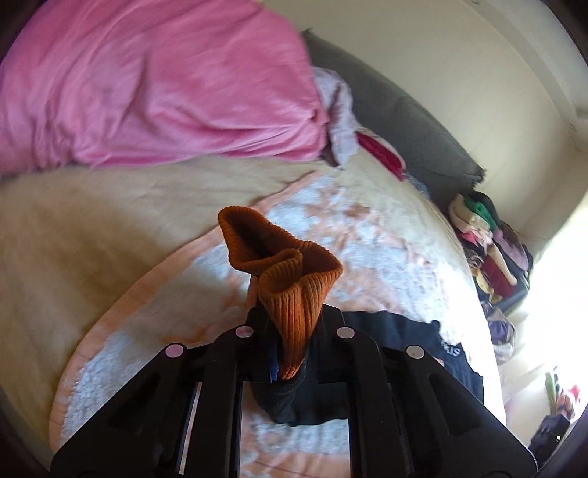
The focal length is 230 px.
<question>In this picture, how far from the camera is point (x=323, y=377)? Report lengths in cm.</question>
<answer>6 centimetres</answer>
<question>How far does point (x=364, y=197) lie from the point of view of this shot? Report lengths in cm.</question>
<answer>69 centimetres</answer>
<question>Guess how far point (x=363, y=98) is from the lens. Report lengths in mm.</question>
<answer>1650 millimetres</answer>
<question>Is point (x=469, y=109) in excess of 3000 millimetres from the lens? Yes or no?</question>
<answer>no</answer>
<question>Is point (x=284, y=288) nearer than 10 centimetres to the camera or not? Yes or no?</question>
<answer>yes</answer>
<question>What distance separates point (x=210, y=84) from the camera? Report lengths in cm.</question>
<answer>24 centimetres</answer>
